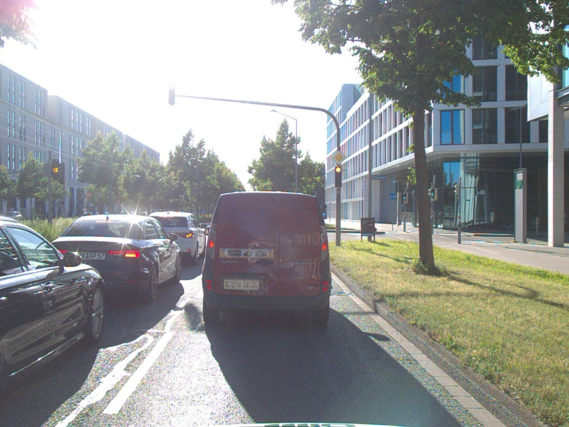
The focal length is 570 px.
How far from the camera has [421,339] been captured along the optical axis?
22.4 feet

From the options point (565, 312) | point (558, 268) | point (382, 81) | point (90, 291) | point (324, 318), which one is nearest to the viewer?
point (90, 291)

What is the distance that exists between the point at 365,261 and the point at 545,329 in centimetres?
876

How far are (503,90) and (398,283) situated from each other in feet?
138

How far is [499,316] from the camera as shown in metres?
7.93

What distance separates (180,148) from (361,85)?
5538 centimetres

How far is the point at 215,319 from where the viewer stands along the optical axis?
25.5 feet

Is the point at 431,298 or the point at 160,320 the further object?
the point at 431,298

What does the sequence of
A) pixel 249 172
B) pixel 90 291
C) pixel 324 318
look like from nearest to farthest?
pixel 90 291
pixel 324 318
pixel 249 172

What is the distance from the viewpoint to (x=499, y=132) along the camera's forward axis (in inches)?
1914

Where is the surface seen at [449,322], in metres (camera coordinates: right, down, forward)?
(2.10, 1.32, 7.31)

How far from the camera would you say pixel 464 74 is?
44.4 ft

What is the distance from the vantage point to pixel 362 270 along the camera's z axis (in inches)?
531

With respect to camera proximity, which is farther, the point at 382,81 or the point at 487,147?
the point at 487,147

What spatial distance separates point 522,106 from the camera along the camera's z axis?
40.5 metres

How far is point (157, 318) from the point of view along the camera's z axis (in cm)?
835

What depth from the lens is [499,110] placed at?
4862 centimetres

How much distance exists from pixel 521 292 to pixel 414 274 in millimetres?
2830

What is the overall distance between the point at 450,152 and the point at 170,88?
32621mm

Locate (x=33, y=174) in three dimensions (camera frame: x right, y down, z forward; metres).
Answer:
(-34.09, -5.07, 77.58)

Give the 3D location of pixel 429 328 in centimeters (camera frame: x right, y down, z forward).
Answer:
(180, 137, 717)

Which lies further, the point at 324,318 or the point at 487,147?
the point at 487,147

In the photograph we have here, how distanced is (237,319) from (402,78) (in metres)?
7.52
